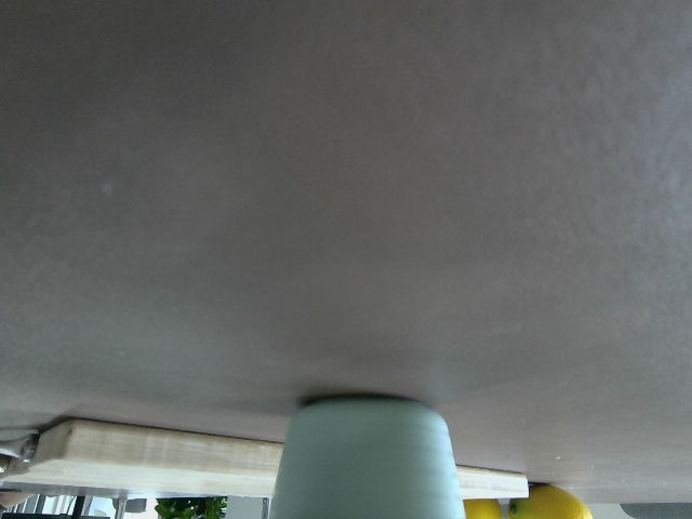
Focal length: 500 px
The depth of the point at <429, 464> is 158mm.
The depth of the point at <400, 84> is 49mm.
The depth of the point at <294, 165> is 60mm.
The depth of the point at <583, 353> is 121mm.
